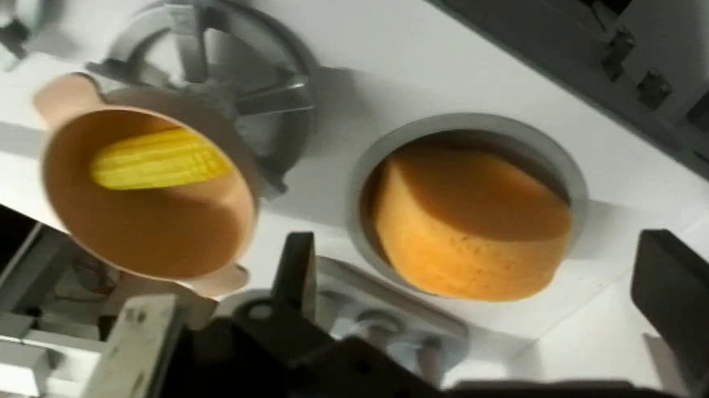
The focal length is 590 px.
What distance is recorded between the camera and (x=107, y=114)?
1.086ft

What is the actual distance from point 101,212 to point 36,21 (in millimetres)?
115

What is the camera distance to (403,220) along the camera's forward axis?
0.370 meters

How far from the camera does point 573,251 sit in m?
0.410

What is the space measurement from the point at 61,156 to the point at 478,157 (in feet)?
0.839

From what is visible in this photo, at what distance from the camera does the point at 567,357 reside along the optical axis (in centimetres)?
44.1

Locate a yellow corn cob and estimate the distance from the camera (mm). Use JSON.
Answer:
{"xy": [161, 158], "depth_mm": 324}

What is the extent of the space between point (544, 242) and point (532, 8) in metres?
0.311

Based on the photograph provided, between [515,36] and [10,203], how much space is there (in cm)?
38.2

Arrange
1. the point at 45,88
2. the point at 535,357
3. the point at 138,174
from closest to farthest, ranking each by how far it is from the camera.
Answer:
1. the point at 45,88
2. the point at 138,174
3. the point at 535,357

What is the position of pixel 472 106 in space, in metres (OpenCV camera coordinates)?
(0.071, -0.056, 0.349)

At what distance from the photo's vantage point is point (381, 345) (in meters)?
0.440

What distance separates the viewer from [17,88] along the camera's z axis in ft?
1.256

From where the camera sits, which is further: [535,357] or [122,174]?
[535,357]

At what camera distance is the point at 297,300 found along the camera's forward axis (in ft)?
0.401

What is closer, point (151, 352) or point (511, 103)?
point (151, 352)

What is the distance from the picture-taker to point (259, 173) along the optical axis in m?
0.350

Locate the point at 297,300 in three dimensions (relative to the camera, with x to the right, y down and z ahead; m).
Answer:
(-0.012, 0.021, 0.123)
